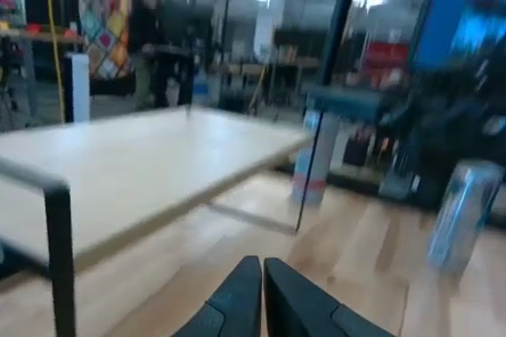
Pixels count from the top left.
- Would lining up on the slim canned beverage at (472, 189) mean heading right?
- yes
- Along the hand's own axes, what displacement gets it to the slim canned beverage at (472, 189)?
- 28.1 cm to the right, 7.3 cm down and 32.5 cm forward
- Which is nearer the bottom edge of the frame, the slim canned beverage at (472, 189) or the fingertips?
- the fingertips
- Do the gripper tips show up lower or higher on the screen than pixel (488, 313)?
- higher
